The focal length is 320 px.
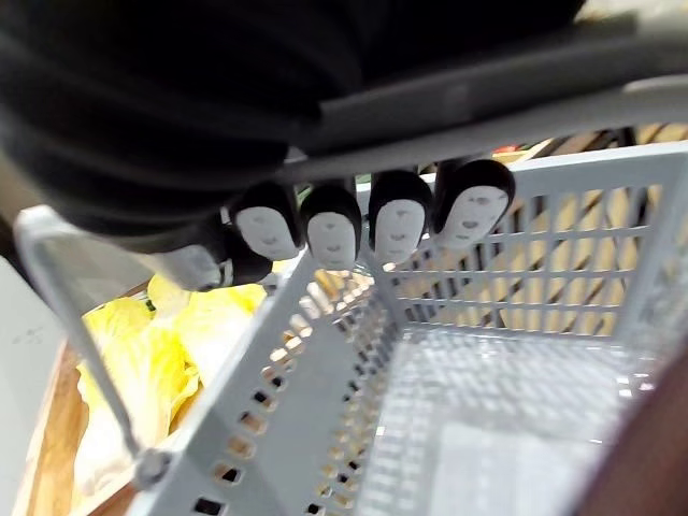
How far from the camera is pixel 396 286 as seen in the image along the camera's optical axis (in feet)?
1.10

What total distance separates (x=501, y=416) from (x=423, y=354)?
0.09m

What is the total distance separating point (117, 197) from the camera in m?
0.06

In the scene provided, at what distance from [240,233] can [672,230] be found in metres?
0.26

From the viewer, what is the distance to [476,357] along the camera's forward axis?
1.061 ft

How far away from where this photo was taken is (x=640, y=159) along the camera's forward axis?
181 mm

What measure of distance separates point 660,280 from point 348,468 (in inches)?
10.76

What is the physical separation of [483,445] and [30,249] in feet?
1.05

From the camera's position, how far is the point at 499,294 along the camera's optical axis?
287 mm

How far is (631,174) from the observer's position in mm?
187

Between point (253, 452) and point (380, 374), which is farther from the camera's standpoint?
point (380, 374)

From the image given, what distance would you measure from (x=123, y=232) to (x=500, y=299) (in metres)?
0.30

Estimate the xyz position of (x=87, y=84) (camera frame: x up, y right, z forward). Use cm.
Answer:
(2.5, -3.4, 4.4)

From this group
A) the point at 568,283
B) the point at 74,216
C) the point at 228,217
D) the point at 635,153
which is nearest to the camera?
the point at 74,216

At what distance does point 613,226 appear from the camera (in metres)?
0.21

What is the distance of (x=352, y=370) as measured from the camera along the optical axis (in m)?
0.30

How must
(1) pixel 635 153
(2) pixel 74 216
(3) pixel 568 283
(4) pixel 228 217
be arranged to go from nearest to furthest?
(2) pixel 74 216
(4) pixel 228 217
(1) pixel 635 153
(3) pixel 568 283

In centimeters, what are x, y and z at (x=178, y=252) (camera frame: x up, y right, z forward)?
(0.5, -3.8, 7.9)

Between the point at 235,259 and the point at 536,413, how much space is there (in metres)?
0.30

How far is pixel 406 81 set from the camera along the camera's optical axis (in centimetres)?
5.2

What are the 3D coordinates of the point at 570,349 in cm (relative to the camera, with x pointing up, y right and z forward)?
(-7.2, 21.4, 29.5)

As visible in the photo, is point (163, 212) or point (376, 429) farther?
point (376, 429)

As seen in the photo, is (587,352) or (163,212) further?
(587,352)
